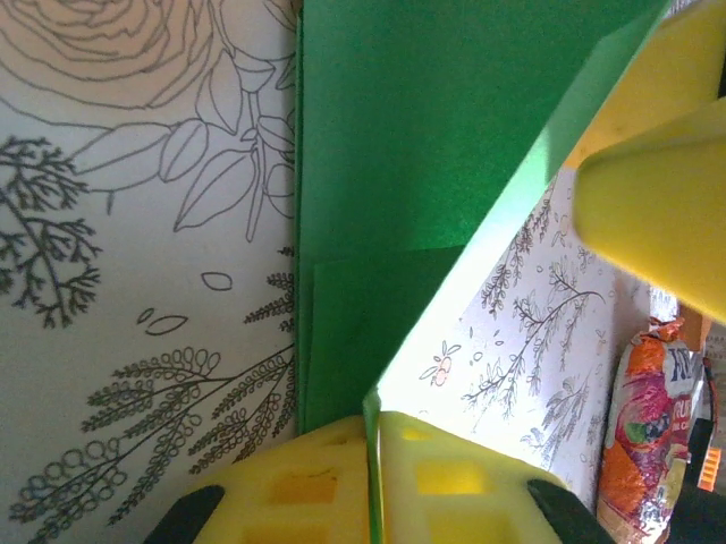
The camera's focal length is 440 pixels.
Input: Do you know how far the fingertips are from the snack packet? [m] Answer in JSON.
Output: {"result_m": 0.218}
Input: How far are you from the paper located at (148,359)? Measure from the fingertips. [m] Answer in JSON.
Output: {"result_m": 0.050}
